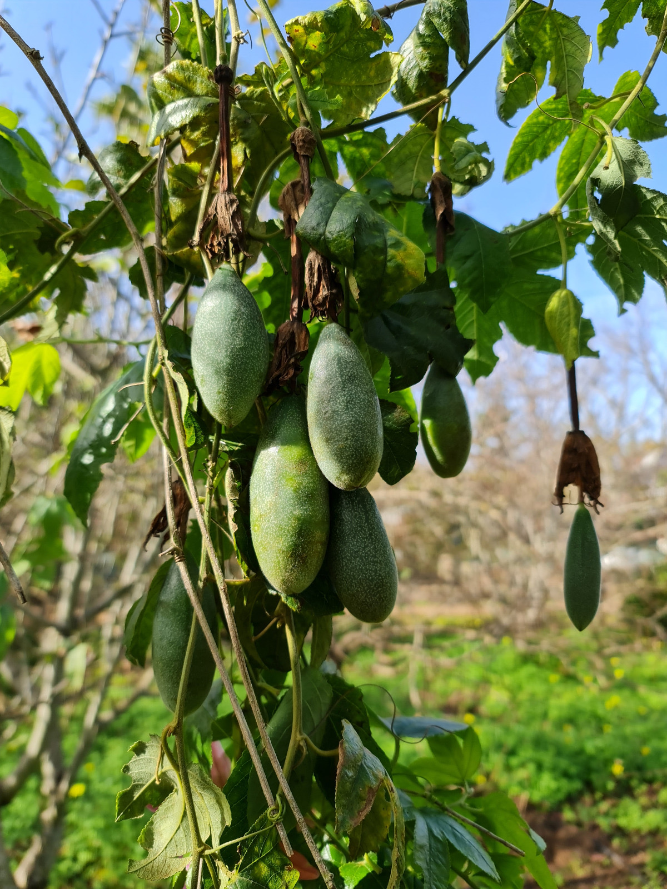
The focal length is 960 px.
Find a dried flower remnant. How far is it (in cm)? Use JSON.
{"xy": [225, 195], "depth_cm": 40.3}
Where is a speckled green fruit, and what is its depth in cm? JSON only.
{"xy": [287, 502], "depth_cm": 37.9}
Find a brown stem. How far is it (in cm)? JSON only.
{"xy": [224, 125], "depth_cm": 42.2}
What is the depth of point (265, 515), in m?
0.38
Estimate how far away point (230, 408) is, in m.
0.38
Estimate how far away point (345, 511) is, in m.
0.39
